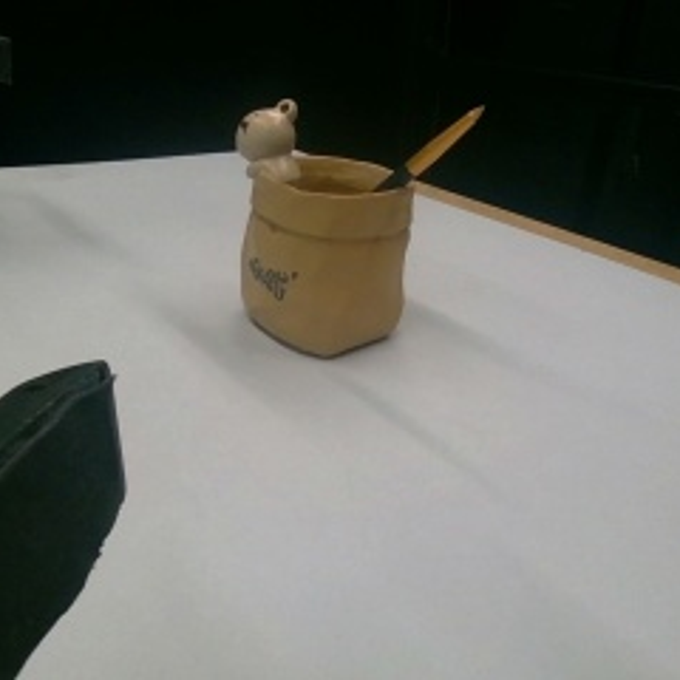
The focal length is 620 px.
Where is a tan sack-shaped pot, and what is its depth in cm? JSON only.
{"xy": [330, 230], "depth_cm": 26.2}
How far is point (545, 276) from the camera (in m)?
0.416
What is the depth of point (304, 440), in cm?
23.6
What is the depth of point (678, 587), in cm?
18.6
